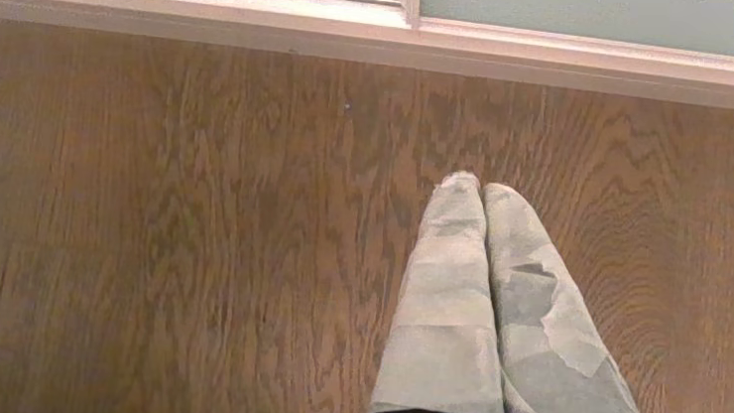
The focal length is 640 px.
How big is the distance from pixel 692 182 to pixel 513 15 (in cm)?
26.5

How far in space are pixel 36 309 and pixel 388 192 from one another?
360 millimetres

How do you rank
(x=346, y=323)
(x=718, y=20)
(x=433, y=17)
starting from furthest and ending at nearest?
1. (x=346, y=323)
2. (x=433, y=17)
3. (x=718, y=20)

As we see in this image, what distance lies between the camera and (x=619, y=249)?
0.623 meters

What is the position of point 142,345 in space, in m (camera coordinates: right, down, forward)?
(-0.215, 0.135, 0.631)

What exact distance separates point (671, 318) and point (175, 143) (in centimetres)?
52.7

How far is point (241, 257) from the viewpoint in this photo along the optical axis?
0.640 meters

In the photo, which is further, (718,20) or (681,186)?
(681,186)

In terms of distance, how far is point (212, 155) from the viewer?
65.7cm

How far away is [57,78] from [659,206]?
0.624m

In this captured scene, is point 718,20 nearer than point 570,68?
Yes

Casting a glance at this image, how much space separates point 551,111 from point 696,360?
290 millimetres

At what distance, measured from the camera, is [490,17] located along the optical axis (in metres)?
0.549

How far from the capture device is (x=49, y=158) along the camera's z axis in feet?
2.184

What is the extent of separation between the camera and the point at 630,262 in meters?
0.621

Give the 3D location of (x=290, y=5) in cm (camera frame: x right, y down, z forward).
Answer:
(-6.9, -18.5, 60.7)

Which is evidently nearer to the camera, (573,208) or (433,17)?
(433,17)

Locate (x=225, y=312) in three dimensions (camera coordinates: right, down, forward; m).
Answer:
(-0.136, 0.103, 0.632)

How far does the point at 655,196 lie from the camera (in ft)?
2.064

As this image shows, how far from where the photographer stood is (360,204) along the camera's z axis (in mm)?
641

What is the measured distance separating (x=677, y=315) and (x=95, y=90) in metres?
0.629

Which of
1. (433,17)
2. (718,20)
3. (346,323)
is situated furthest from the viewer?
(346,323)

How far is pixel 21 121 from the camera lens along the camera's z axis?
2.209 ft
